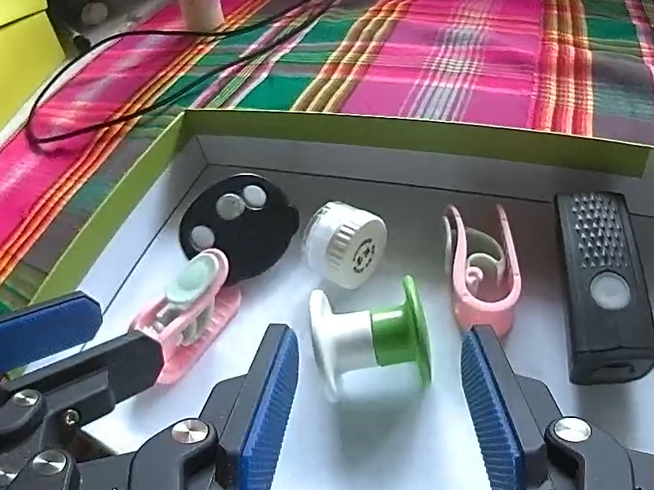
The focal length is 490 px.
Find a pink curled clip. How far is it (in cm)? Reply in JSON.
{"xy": [482, 274], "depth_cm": 15.1}
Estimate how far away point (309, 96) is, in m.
0.268
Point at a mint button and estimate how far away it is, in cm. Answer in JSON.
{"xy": [192, 278], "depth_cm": 16.0}
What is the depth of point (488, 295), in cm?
15.1
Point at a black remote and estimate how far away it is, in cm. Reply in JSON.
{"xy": [605, 286], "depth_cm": 13.4}
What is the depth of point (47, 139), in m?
0.293
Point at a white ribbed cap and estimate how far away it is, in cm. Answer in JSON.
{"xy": [347, 245], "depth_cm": 15.7}
